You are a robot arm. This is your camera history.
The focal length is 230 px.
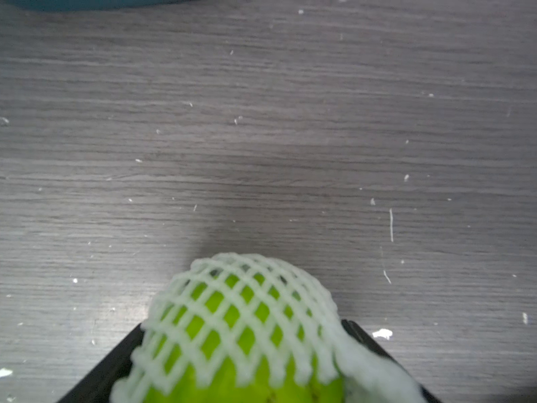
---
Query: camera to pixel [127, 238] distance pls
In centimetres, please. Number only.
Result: 11.0
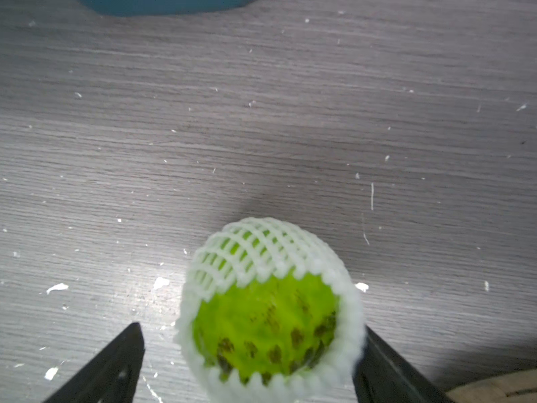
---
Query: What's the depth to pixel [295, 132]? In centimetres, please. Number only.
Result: 14.7
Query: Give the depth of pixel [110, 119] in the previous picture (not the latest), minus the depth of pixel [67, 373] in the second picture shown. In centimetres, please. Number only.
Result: -4.3
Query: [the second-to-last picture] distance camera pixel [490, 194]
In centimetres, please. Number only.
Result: 12.7
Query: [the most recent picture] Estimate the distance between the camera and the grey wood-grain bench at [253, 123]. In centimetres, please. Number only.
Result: 14.6
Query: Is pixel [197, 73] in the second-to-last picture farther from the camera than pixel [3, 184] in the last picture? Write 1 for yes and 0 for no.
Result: 0
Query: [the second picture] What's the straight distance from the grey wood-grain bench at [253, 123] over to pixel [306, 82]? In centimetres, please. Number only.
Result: 4.0
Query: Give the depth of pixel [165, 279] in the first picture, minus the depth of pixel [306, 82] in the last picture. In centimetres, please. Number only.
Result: -3.2
